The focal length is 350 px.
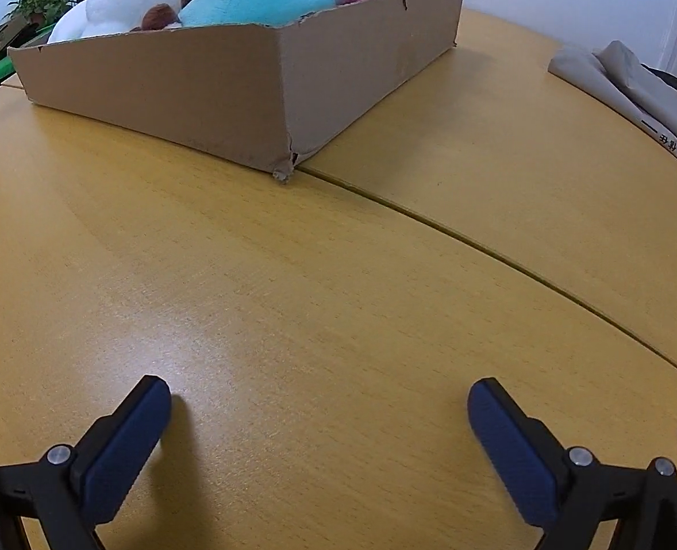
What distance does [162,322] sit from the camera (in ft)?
0.397

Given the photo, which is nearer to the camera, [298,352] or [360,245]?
[298,352]

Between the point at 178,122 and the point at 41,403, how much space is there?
0.522 ft

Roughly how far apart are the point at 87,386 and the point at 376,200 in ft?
0.491

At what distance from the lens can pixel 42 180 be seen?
0.566ft

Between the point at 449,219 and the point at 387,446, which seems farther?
the point at 449,219

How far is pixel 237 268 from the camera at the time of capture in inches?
5.41

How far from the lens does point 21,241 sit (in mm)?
140

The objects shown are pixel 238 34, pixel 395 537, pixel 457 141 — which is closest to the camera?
pixel 395 537

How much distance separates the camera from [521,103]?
0.262 metres

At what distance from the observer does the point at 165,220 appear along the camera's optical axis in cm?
15.1

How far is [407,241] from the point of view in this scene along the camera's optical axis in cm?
15.1

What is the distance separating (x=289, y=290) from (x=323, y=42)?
0.110 m

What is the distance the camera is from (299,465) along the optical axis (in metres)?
0.096

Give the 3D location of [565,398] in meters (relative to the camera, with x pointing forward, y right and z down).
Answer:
(0.110, 0.087, 0.047)

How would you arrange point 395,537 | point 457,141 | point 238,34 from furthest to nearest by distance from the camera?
1. point 457,141
2. point 238,34
3. point 395,537

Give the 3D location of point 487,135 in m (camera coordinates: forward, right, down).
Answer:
(0.215, 0.103, -0.095)

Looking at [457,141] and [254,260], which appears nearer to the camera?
[254,260]

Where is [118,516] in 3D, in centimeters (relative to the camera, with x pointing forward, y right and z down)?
(7.7, -6.9, 7.8)

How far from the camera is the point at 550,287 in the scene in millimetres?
142

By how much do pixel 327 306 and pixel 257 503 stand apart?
0.239 feet

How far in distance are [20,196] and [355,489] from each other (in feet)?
0.849

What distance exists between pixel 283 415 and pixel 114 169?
17.4 centimetres
